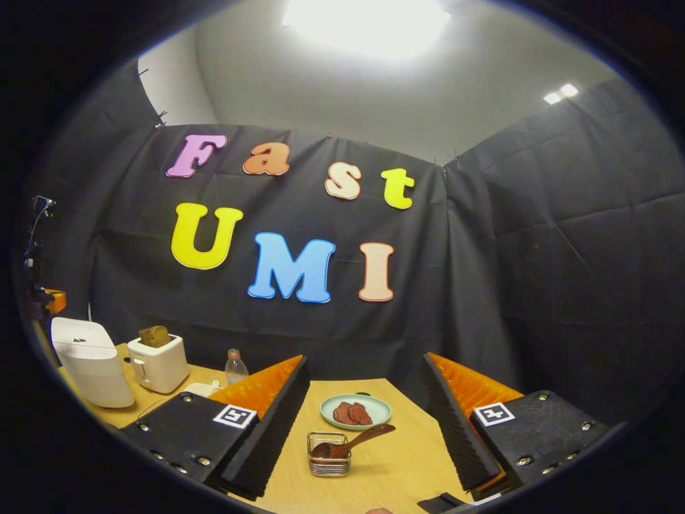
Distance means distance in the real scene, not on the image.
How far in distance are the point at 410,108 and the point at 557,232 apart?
186.6cm

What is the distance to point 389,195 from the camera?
1197mm

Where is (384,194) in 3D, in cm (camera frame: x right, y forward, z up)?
(22.2, 119.4, 38.6)

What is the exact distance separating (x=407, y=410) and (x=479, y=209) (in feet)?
3.556

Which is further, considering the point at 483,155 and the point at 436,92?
the point at 436,92

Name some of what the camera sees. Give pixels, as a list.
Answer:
- wire chopstick holder (329,453)

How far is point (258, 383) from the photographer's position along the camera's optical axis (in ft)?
0.347

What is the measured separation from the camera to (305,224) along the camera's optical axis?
1.040m

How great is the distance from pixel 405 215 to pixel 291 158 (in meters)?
0.705

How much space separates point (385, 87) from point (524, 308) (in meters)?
2.165

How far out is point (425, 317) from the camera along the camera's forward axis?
1037 mm

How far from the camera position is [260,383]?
10.5cm

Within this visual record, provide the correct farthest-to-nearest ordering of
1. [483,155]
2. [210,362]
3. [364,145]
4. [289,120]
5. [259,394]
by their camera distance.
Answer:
1. [289,120]
2. [364,145]
3. [483,155]
4. [210,362]
5. [259,394]

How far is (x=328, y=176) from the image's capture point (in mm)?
1124

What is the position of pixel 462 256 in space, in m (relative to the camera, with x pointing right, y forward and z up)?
(0.606, 1.060, 0.004)

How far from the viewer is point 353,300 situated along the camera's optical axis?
3.315ft

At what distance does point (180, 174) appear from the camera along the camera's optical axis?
2.794ft

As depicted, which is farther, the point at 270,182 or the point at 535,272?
the point at 270,182
